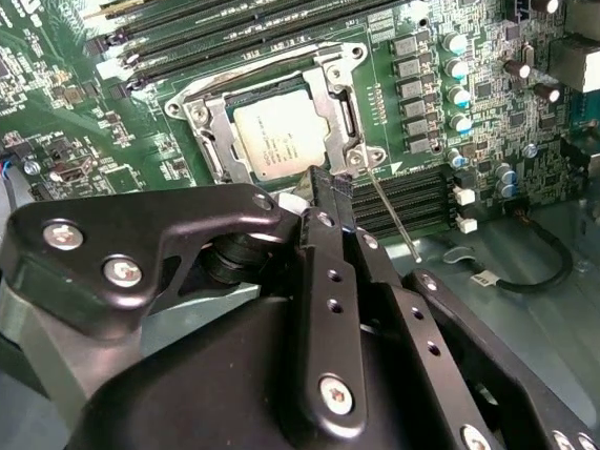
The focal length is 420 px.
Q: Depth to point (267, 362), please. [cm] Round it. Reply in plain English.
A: It's roughly 7 cm from the lens.
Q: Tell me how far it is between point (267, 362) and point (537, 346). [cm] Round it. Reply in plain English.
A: My estimate is 16 cm.
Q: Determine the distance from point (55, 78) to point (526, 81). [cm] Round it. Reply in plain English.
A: ~23 cm
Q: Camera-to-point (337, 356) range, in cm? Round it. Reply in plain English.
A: 7 cm from the camera.
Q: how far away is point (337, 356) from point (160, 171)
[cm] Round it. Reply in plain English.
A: approx 18 cm
